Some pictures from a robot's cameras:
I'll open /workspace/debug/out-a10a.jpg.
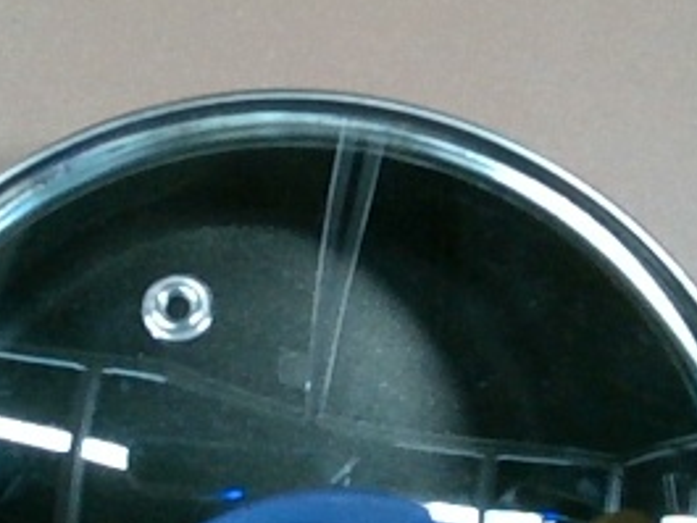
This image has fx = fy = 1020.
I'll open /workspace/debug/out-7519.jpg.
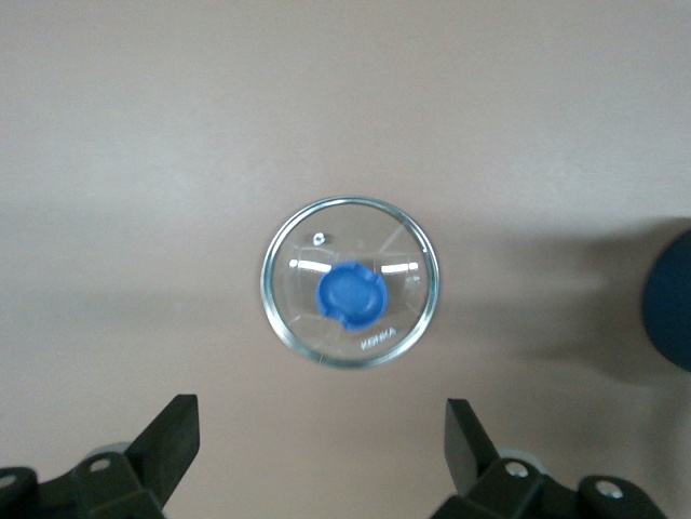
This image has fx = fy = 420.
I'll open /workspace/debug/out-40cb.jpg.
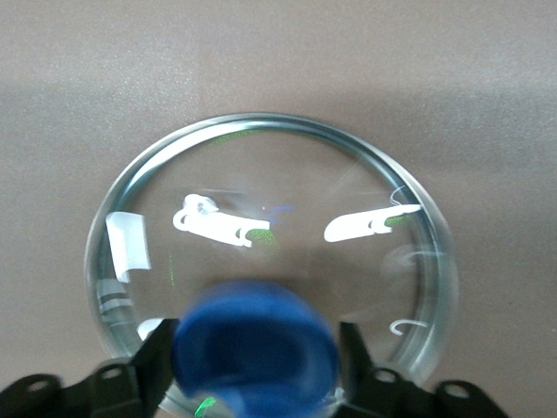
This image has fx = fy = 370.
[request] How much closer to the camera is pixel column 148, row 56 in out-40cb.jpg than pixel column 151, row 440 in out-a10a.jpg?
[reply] 48 mm
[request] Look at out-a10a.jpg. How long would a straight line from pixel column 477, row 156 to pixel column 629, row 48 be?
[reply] 107 mm
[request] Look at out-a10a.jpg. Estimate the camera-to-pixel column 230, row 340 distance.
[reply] 218 mm
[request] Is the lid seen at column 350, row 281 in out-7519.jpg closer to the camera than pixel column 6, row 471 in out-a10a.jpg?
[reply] nope
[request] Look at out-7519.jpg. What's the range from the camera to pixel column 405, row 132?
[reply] 392 mm
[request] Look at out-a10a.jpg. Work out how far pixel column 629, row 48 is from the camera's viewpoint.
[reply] 268 mm
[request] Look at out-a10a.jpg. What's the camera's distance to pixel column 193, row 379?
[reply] 214 mm
